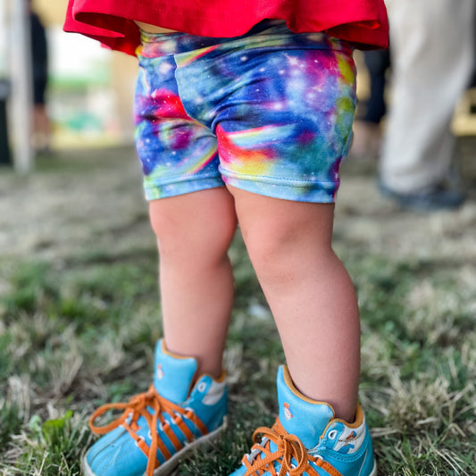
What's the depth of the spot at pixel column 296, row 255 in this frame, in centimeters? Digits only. 73.4
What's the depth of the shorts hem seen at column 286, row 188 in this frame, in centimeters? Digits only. 71.1
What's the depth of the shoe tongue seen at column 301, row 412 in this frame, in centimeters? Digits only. 74.4
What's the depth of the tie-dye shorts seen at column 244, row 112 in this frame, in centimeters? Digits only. 71.0
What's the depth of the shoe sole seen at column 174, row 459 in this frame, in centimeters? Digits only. 82.6
